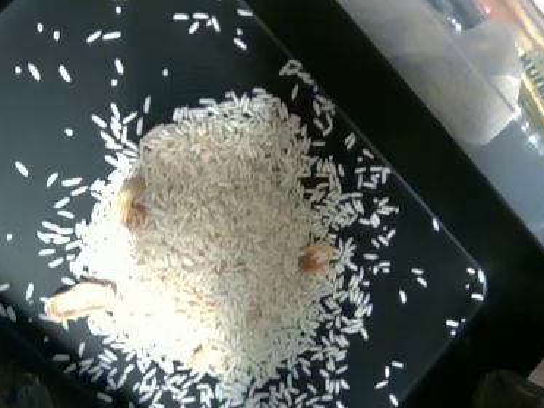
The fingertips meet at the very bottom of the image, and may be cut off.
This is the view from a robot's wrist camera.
Teleop check — nudging the hand 20 centimetres forward, would it still be short of the black tray at (508,335)? -> Nope.
what's the side-to-side gap from the fingers to the black tray at (508,335)
(in cm) A rough figure will do. Write numbers in words. -> Right twelve centimetres.
